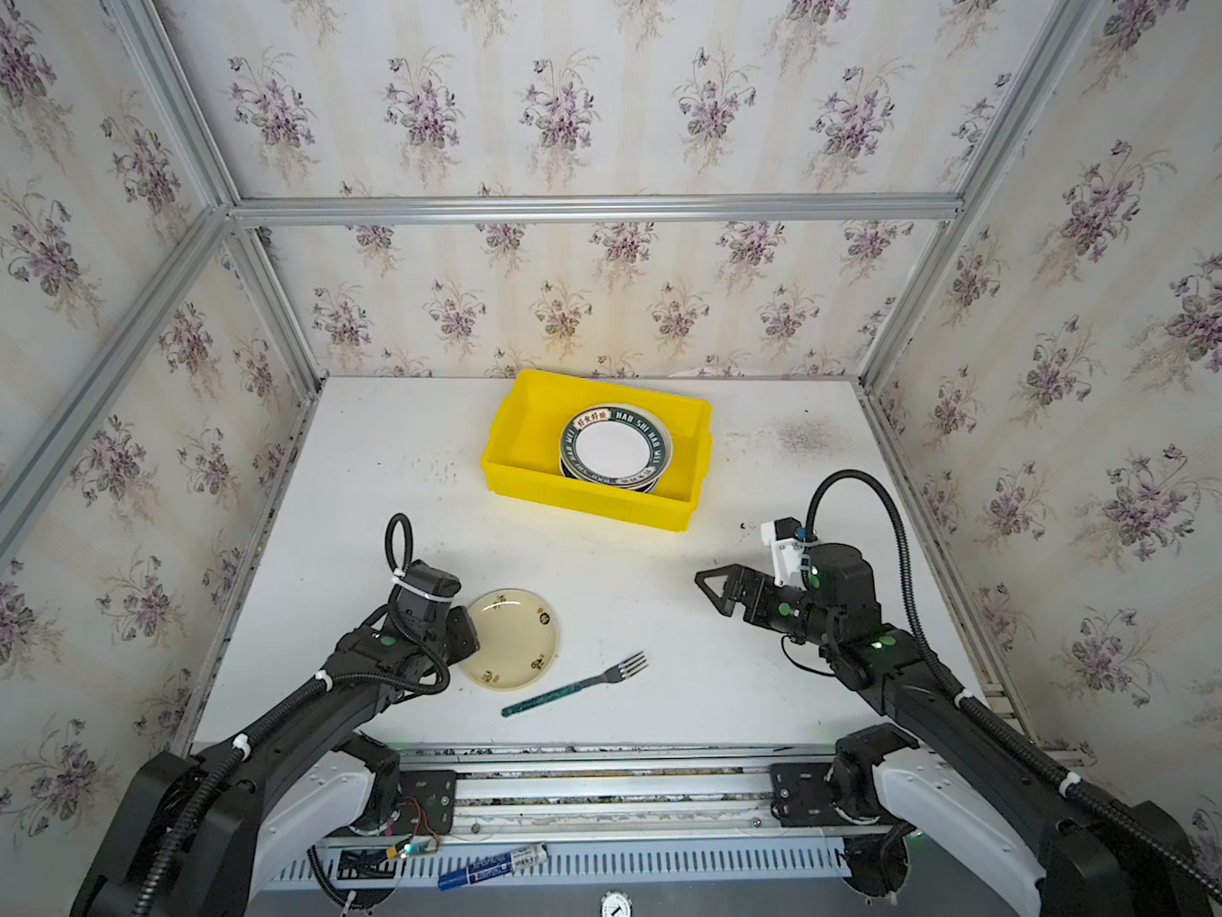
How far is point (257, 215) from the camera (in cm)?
96.2
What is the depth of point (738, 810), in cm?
74.2
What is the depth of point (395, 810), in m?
0.723
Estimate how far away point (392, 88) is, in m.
0.894
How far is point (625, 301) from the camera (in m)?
1.165
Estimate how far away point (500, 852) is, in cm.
70.2
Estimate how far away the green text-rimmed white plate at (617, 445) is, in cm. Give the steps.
Edges: (562, 434), (672, 456)
Actual span ≈ 19.6 cm
Span in the image = √((672 − 562)² + (456 − 434)²) = 112 px
Focal length ≈ 590 px
Depth = focal length × actual span / span in the image = 590 × 19.6 / 112 = 103.2 cm
